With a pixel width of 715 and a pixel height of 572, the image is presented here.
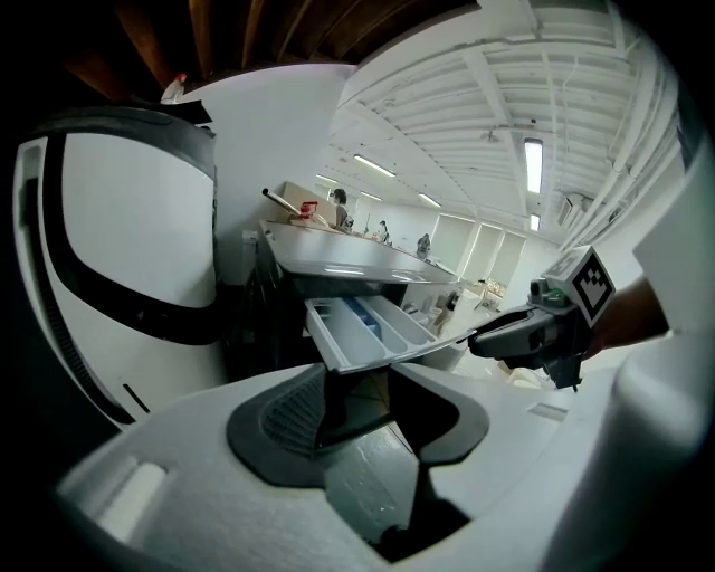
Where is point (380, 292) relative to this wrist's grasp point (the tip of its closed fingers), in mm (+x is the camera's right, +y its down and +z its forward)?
(33, -37, 188)

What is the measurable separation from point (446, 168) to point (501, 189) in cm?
131.3

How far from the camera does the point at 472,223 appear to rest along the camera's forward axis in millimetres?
5157

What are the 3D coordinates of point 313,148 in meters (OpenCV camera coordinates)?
(-0.411, -1.272, 1.314)

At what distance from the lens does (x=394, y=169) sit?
13.212 feet

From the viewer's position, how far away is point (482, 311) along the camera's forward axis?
4.233 m

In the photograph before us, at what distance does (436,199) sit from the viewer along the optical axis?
16.688ft

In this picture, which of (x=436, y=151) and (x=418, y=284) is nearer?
(x=418, y=284)

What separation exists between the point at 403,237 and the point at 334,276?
21.469 ft

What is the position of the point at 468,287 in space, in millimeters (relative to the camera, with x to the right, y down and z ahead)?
(3118, 133, 4224)

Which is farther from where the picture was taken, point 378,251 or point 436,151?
point 436,151

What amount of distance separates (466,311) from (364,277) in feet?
11.958

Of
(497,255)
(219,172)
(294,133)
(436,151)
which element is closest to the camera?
(219,172)

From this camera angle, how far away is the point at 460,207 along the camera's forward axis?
492.2 cm

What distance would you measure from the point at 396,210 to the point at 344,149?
3.318 m

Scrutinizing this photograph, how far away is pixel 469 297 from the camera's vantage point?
2.981m

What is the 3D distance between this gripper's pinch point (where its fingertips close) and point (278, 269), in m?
0.161

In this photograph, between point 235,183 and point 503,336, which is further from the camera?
point 235,183

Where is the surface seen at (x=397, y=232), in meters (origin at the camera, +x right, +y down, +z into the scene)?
(1.565, -1.960, 6.358)

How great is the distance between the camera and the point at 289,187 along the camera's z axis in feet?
4.354

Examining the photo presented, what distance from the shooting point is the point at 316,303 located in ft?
0.726

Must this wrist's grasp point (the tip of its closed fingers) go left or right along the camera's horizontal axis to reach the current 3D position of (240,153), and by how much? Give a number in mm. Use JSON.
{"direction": "left", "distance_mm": 929}

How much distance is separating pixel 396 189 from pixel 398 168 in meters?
1.644

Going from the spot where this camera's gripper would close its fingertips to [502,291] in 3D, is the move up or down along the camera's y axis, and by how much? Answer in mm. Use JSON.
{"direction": "down", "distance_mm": 222}

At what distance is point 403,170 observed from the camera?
12.829 feet

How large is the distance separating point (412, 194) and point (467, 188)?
6.981 ft

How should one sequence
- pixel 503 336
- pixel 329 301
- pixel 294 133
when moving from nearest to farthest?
pixel 503 336 < pixel 329 301 < pixel 294 133
